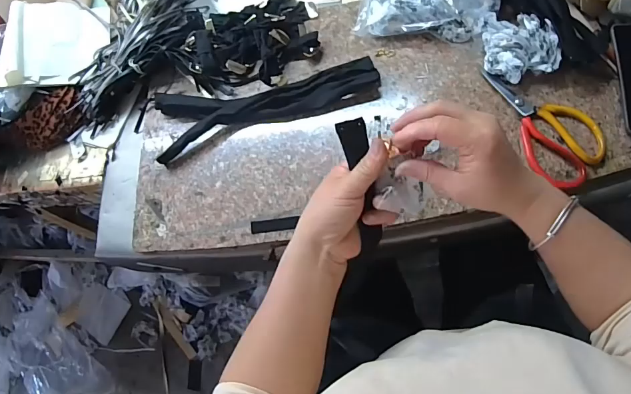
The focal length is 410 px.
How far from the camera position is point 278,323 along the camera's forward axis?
362 millimetres

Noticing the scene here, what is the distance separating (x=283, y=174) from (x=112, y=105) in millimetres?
313

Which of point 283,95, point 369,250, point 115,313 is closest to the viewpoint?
point 283,95

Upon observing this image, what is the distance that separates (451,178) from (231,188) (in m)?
0.280

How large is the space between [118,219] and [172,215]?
0.104 m

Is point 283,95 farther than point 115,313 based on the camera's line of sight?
No

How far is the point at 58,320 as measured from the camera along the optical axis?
1249 mm

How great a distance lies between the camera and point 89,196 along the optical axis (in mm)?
610

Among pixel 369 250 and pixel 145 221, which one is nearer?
pixel 145 221

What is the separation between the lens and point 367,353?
0.458 metres

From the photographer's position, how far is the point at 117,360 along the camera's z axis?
1.255m

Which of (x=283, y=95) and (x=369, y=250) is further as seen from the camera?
(x=369, y=250)

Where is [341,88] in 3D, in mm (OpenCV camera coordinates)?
(32, -135, 498)

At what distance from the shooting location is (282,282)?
0.368 m

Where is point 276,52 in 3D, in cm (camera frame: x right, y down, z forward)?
(-5.3, -19.4, 52.7)

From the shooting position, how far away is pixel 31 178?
1.982 ft

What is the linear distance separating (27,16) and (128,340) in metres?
1.041

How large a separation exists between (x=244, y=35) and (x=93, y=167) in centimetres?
31.4

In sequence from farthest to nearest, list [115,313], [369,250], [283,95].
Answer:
[115,313] > [369,250] > [283,95]

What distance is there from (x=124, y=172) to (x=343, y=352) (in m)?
0.386

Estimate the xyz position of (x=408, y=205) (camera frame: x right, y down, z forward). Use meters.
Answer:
(0.080, 0.009, 0.354)

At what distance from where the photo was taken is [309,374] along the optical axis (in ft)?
1.201

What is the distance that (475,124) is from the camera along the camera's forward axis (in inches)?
11.42
